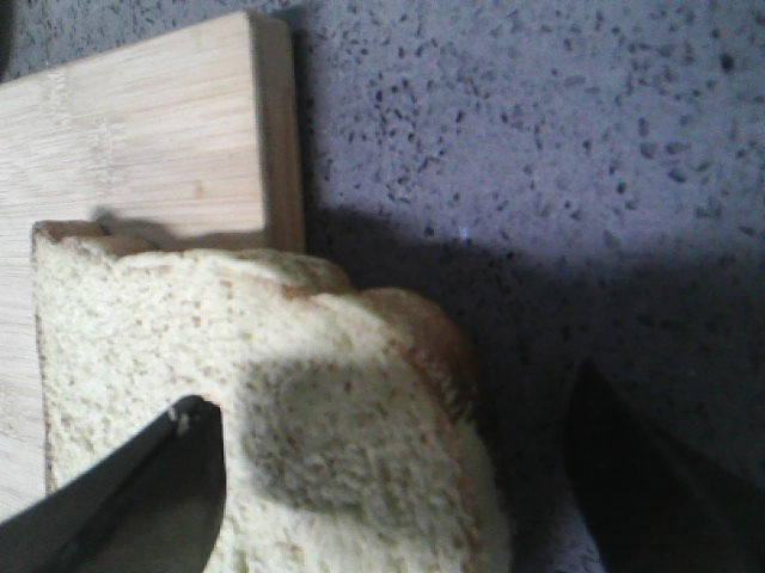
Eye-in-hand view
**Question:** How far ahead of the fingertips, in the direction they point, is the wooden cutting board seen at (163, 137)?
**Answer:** 2.8 inches or so.

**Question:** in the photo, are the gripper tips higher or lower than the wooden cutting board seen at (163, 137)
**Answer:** The gripper tips are lower in the photo.

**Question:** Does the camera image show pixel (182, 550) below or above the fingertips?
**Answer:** Pixel (182, 550) appears below the fingertips in the camera image.

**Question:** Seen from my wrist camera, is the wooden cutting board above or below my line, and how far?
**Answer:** Jog 1.9 inches up.

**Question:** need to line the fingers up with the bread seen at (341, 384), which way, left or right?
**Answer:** Pretty sure it's left.

